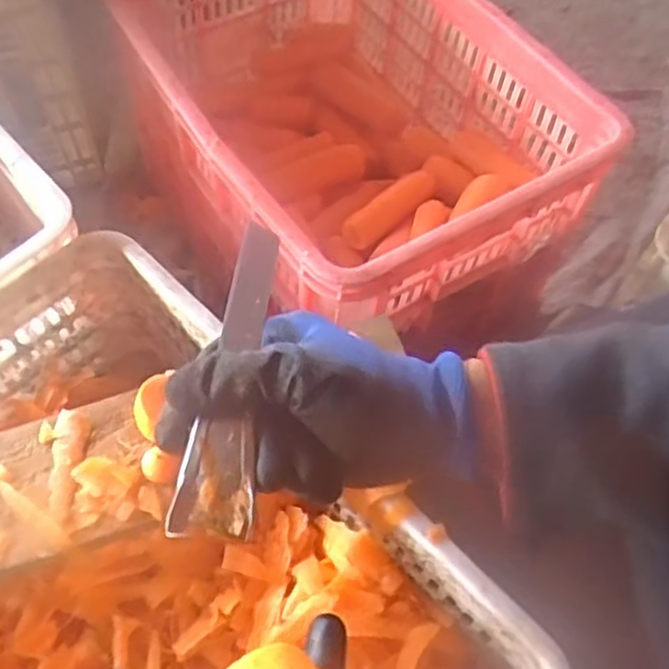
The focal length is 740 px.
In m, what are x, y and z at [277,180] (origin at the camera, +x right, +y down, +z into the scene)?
(-0.073, -0.195, 0.928)

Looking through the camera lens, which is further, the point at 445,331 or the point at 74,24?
the point at 74,24

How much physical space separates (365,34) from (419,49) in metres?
0.100

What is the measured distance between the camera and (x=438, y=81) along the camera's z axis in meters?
0.924

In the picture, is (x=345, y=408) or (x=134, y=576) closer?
(x=345, y=408)

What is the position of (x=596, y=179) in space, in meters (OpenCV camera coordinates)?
(0.241, -0.144, 0.700)

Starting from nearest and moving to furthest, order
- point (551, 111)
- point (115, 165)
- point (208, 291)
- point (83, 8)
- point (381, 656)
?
point (381, 656) < point (551, 111) < point (208, 291) < point (115, 165) < point (83, 8)

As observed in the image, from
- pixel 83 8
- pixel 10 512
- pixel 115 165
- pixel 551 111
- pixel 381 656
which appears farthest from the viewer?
pixel 83 8

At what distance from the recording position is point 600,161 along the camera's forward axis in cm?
68.1

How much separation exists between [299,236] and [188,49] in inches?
16.40

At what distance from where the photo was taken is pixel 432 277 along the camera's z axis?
2.327 ft

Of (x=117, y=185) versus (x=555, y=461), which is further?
(x=117, y=185)

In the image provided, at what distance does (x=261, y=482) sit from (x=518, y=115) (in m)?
0.608

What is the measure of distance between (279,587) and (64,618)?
19.0 cm

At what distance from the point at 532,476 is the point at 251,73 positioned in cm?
78.1

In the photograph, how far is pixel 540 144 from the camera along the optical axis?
2.654 ft

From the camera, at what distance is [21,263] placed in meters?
0.610

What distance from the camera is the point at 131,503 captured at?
19.33 inches

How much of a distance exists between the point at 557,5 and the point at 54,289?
39.86 inches

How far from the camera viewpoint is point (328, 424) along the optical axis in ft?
1.113

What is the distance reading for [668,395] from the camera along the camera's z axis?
334 mm

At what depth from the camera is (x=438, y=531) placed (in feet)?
1.689

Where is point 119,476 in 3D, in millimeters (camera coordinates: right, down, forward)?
(-147, 97, 495)
